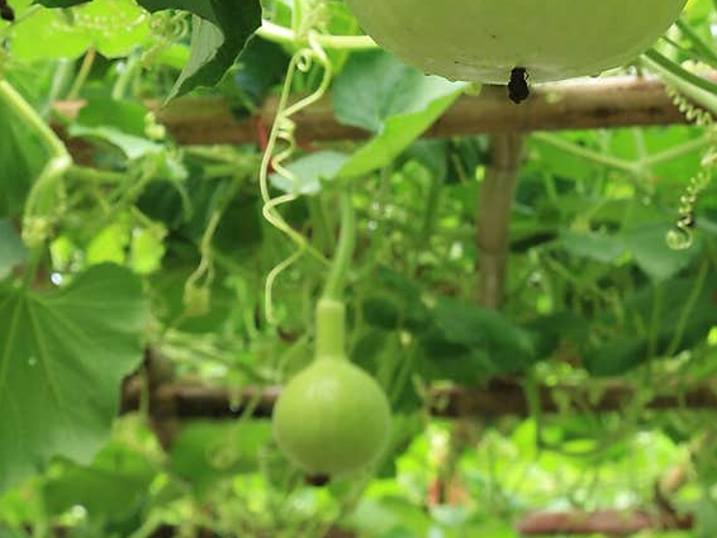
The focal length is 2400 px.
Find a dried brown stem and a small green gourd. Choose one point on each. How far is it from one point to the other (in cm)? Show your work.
Dried brown stem: pixel (545, 108), depth: about 187.4 cm
Small green gourd: pixel (332, 408), depth: about 193.5 cm
Difference in the image plane: about 29.8 cm
Depth difference = 193.5 - 187.4 = 6.1 cm
Straight-line distance = sqrt(difference in the image plane^2 + depth difference^2) = sqrt(29.8^2 + 6.1^2) = 30.4 cm
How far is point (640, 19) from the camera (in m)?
1.095
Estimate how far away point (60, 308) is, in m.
2.035
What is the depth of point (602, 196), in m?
2.332
